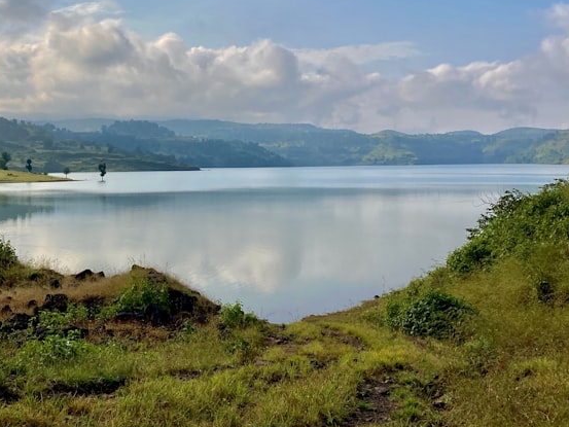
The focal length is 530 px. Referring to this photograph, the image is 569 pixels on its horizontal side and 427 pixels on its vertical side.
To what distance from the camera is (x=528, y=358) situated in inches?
634

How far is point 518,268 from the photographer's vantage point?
81.0 feet

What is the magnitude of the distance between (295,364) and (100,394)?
18.4ft

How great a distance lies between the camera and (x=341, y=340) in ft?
64.7

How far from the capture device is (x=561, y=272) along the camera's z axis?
22203mm

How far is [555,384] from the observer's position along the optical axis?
502 inches

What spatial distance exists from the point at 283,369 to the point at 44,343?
615 cm

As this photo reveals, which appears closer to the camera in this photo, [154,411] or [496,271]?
[154,411]

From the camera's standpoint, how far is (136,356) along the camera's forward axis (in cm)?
1451

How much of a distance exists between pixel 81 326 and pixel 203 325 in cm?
474

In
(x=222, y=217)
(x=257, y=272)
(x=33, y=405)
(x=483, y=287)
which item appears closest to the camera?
(x=33, y=405)

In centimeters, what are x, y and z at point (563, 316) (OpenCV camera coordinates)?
(871, 315, 1948)

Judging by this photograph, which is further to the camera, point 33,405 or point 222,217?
point 222,217

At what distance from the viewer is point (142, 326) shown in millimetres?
18581

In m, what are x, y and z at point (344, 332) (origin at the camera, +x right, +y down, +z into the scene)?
(2.01, 4.28, 21.00)

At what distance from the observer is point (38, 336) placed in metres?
15.1

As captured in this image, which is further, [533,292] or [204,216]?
[204,216]

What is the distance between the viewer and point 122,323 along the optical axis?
1853 cm

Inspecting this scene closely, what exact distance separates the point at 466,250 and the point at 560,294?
28.2 feet

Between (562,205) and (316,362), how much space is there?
16197 mm

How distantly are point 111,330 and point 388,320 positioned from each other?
36.5 ft

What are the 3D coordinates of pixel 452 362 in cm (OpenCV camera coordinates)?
(421, 379, 1551)

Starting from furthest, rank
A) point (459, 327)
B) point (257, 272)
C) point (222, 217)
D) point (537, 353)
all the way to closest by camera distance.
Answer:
point (222, 217) → point (257, 272) → point (459, 327) → point (537, 353)
